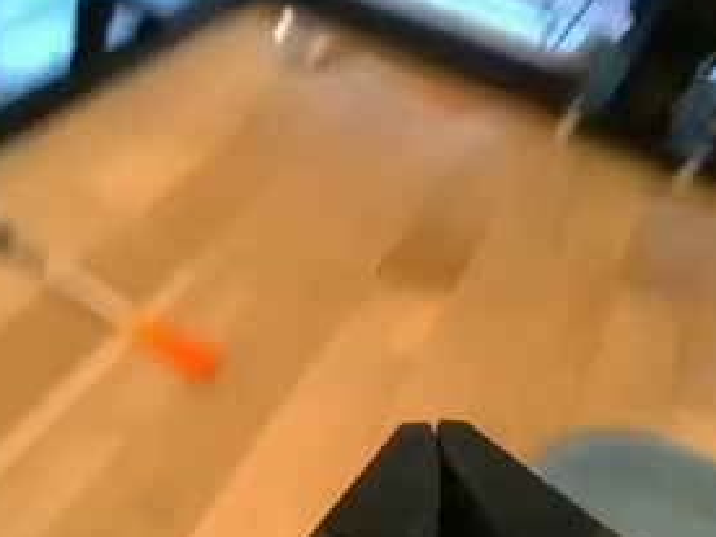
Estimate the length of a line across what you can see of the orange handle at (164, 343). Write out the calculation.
Real size ≈ 5.1 cm
Opposite edges: (129, 328), (217, 367)
Apparent size = sqrt((217 - 129)^2 + (367 - 328)^2) = 96 px
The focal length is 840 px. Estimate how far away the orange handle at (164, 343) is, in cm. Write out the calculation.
Distance from the camera = focal length * real size / apparent size = 840 * 5.1 / 96 = 44.6 cm
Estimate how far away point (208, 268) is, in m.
0.49
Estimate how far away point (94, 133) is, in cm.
56.5
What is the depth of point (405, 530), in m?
0.07
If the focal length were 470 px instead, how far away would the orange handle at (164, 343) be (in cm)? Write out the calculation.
Distance from the camera = focal length * real size / apparent size = 470 * 5.1 / 96 = 25.0 cm
